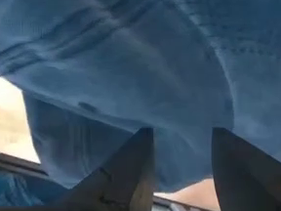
> I need to know if the surface at column 235, row 186 is closer than 40 millimetres to the camera.
No.
> What depth would a depth sensor at the camera report for the surface at column 277, row 77? No need to be exact.
Around 156 millimetres.
> What distance is the surface at column 264, row 164 from the camera at? No need to be exact.
Around 77 millimetres.
